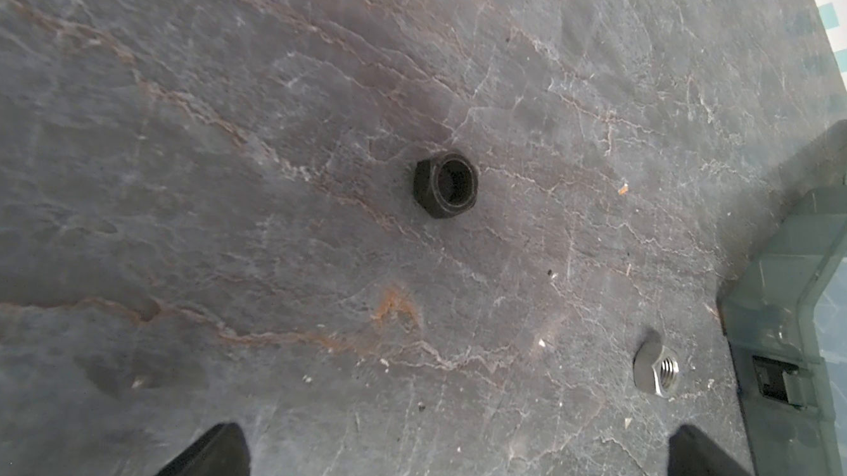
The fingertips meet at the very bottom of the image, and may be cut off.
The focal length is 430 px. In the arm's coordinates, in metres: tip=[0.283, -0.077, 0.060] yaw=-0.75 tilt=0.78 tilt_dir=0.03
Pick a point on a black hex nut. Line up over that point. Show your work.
Black hex nut: at (446, 183)
Spot straight below the gripper: (352, 386)
Gap right in the picture ~ 0.033 m
Gap up in the picture ~ 0.063 m
Picture right, in the arm's axes = (cos(yaw), sin(yaw)) = (cos(-0.75), sin(-0.75)) = (0.732, -0.682)
Picture up, in the arm's axes = (-sin(yaw), cos(yaw)) = (0.682, 0.732)
Move = gap right * picture right + gap up * picture up = 0.033 * (0.732, -0.682) + 0.063 * (0.682, 0.732) = (0.067, 0.024) m
New position = tip + move = (0.283, -0.077) + (0.067, 0.024) = (0.350, -0.053) m
Length of the move = sqrt(0.067**2 + 0.024**2) = 0.071 m
Already lined up (within 0.02 m)? 0.071 >= 0.02, so no
